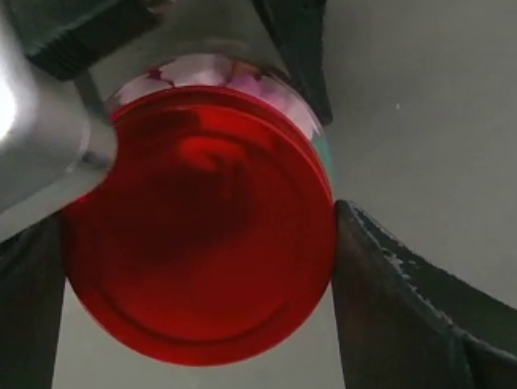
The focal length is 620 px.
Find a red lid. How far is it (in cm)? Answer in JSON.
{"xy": [199, 253], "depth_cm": 13.8}
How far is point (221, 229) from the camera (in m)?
0.14
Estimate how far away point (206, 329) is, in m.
0.14
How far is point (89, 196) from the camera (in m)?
0.14
